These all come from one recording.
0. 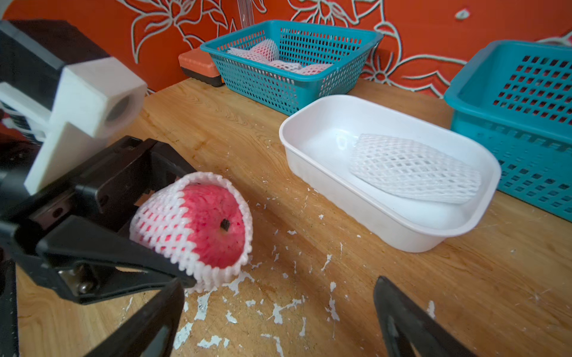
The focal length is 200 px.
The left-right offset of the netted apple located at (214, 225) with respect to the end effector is 0.047 meters to the left.
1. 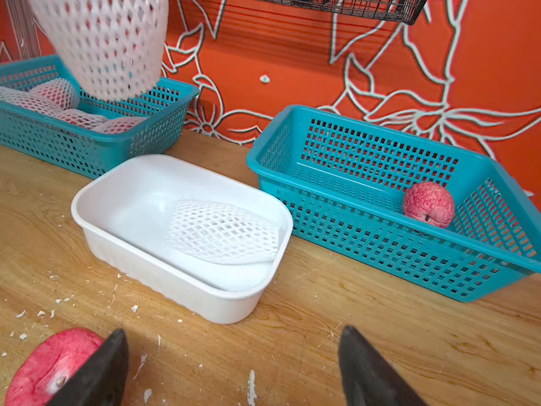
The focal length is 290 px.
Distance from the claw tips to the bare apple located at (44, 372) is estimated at 0.177 meters.
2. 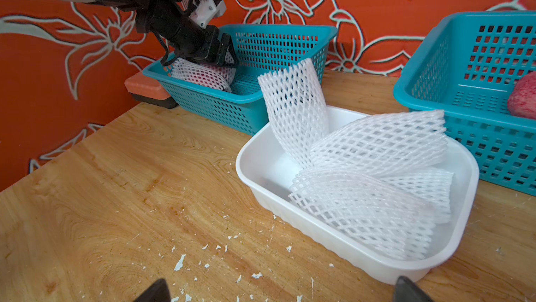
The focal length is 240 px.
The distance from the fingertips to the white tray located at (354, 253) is 0.135 meters.
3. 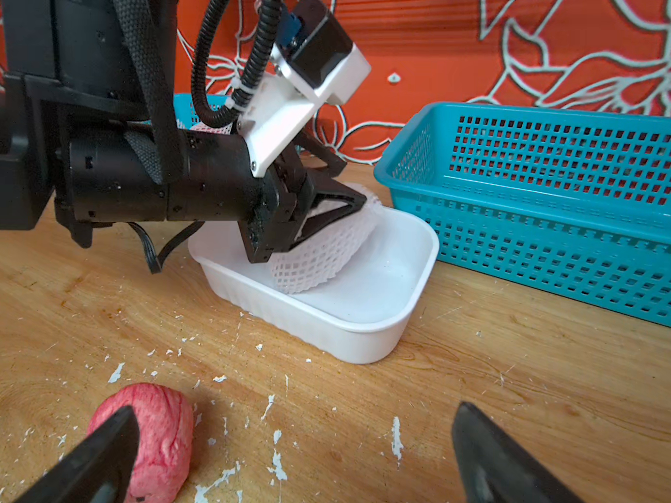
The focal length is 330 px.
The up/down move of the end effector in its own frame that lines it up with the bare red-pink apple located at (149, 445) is 0.110 meters down.
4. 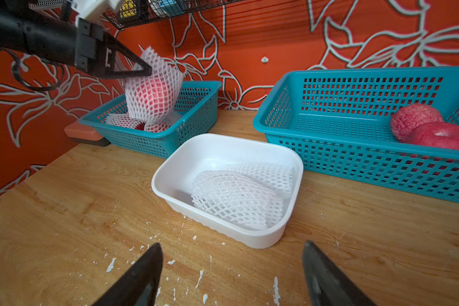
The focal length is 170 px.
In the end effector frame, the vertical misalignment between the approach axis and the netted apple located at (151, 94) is 0.026 meters up.
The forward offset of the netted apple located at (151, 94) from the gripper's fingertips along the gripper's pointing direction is 0.300 meters.
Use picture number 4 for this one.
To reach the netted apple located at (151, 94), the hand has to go left.
